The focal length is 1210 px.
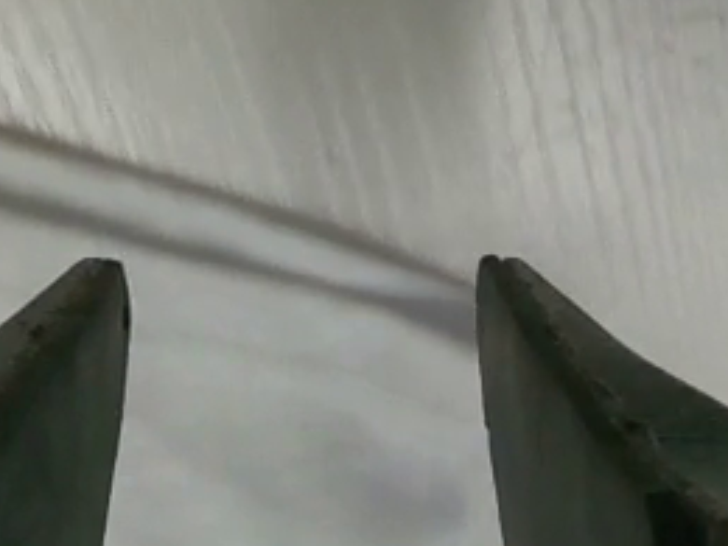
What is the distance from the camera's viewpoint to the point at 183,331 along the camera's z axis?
0.219 m

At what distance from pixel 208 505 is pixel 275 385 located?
0.030 metres

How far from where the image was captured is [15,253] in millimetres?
211

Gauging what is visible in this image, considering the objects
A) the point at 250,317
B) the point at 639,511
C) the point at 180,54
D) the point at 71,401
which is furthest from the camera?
the point at 250,317

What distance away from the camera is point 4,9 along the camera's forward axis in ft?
0.630

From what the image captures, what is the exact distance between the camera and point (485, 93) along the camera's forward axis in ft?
0.660

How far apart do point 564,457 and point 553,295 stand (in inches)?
1.27

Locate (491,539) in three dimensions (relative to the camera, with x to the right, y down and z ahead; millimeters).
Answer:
(24, 50, 241)

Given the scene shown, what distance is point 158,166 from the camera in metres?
0.205

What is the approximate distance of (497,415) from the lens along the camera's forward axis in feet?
0.450

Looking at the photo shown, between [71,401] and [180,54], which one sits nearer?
[71,401]

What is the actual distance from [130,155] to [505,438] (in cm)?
9.9

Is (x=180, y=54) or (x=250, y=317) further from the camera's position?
(x=250, y=317)

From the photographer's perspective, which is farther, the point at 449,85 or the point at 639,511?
the point at 449,85

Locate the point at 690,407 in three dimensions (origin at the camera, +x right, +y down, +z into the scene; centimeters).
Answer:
(2.6, 1.1, 10.0)

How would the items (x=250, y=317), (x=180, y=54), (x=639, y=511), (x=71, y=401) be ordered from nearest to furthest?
(x=639, y=511) → (x=71, y=401) → (x=180, y=54) → (x=250, y=317)

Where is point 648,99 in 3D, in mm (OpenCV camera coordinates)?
(47, -29, 202)

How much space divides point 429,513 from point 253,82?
0.301 feet

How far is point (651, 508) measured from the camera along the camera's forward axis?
0.077 metres

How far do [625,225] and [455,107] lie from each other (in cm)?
3.7

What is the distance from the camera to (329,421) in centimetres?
22.8

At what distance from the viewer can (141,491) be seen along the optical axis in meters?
0.234

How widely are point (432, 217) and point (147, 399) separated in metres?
0.063
